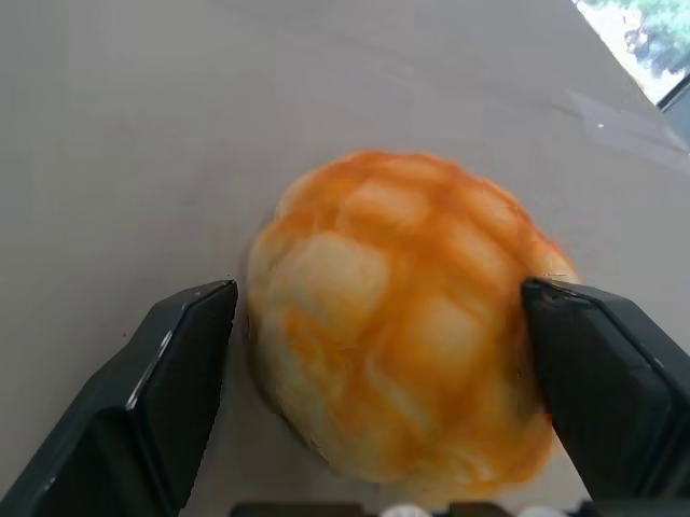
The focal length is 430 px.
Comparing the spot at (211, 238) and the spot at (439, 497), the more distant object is the spot at (211, 238).
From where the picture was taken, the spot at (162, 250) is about 11.3 centimetres away.
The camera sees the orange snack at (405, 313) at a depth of 7.4 centimetres.
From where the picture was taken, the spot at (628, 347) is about 6.5 centimetres away.
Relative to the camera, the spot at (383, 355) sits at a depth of 7.2 centimetres.
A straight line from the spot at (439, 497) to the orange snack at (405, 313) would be 3.9 centimetres long.
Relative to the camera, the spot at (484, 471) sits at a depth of 7.9 centimetres.
